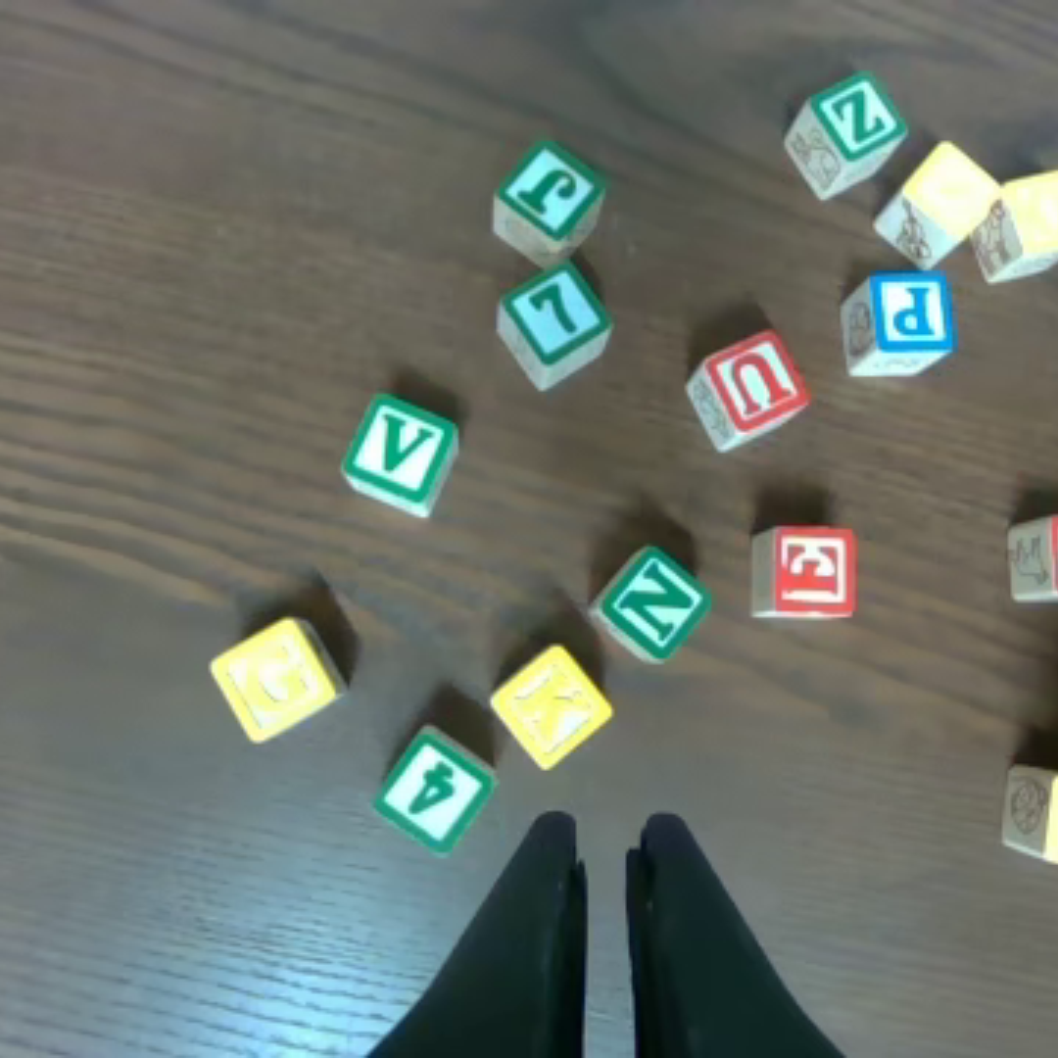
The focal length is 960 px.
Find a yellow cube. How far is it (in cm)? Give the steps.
Position in the image: (551, 706)
Edges: (522, 672), (580, 742)
Apparent size = sqrt((580 - 522)^2 + (742 - 672)^2) = 91 px
True size ≈ 3.0 cm
Distance = focal length * true size / apparent size = 960 * 3.0 / 91 = 31.6 cm
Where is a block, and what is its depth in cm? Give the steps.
Position in the image: (844, 133)
Edges: (817, 94), (871, 174)
Apparent size = sqrt((871 - 817)^2 + (174 - 94)^2) = 97 px
True size ≈ 3.6 cm
Distance = focal length * true size / apparent size = 960 * 3.6 / 97 = 35.6 cm
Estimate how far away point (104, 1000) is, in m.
0.314
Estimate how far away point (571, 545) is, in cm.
35.4
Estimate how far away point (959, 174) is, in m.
0.360
